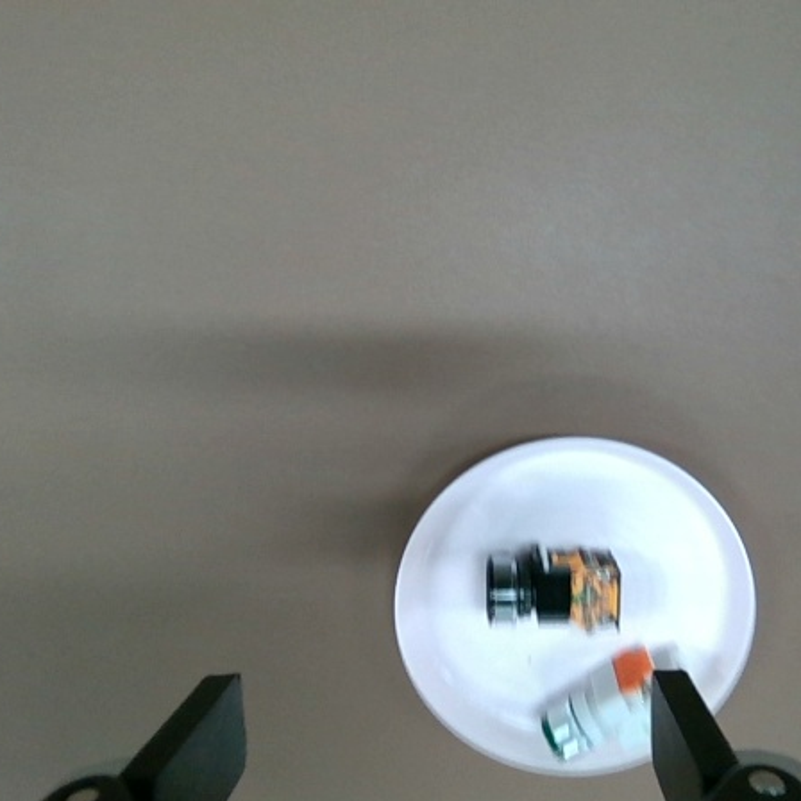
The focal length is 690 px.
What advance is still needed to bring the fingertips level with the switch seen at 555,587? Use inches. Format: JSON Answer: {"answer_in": 6.8}
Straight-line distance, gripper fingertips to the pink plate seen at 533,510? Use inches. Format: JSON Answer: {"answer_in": 7.8}
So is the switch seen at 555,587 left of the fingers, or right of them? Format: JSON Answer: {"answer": "right"}
